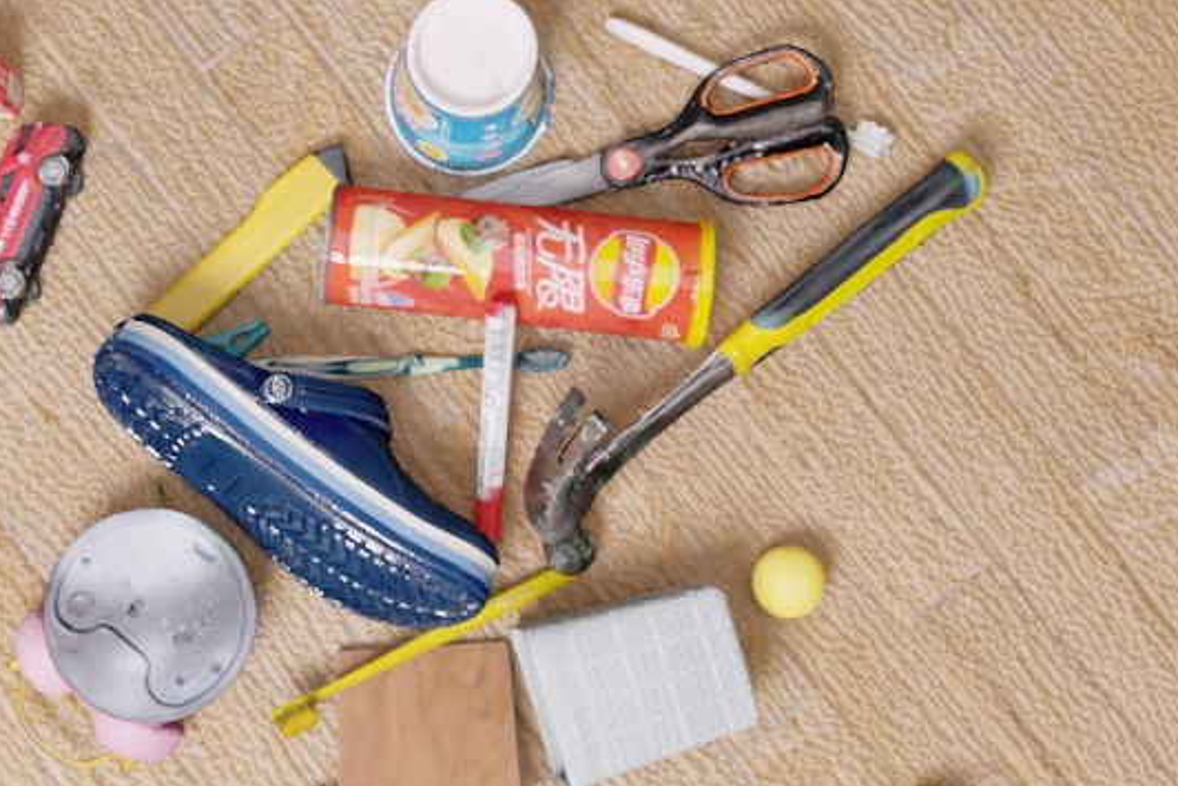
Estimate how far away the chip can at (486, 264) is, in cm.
113.6
